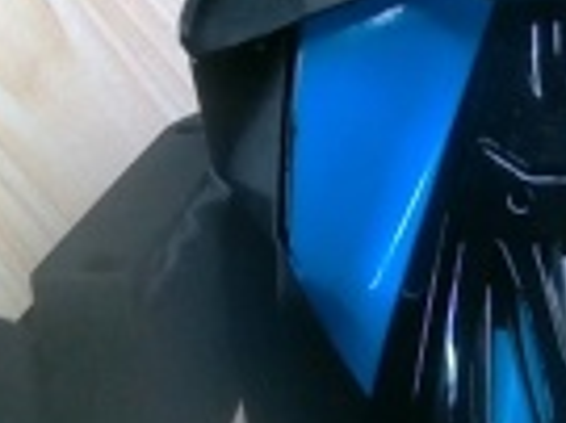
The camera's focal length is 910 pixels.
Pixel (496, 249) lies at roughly 7.8 cm from the camera.
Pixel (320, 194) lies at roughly 7.9 cm from the camera.
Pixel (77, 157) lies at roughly 27.0 cm from the camera.
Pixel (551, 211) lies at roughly 7.6 cm from the camera.
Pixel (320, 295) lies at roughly 8.0 cm from the camera.
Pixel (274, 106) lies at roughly 8.1 cm from the camera.
